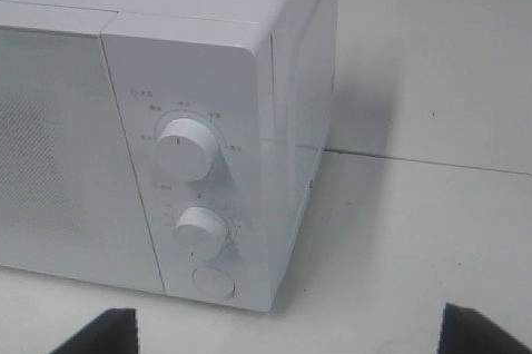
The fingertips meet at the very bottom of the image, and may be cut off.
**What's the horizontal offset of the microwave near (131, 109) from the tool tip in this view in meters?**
left by 0.092 metres

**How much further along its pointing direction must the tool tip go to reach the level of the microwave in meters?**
0.249 metres

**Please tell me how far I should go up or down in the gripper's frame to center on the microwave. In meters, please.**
up by 0.003 metres

